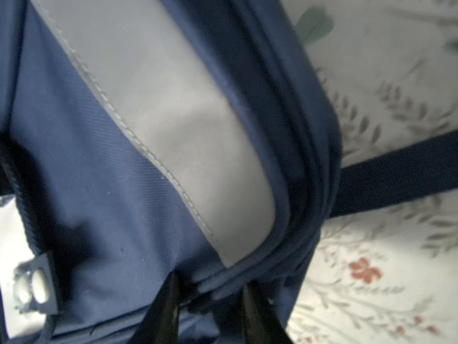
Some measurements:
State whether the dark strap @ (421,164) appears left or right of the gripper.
right
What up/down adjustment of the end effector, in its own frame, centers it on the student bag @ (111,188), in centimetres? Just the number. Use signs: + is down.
-3.9
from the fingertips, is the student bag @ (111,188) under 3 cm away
no
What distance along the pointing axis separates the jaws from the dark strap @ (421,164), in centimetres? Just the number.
2.7
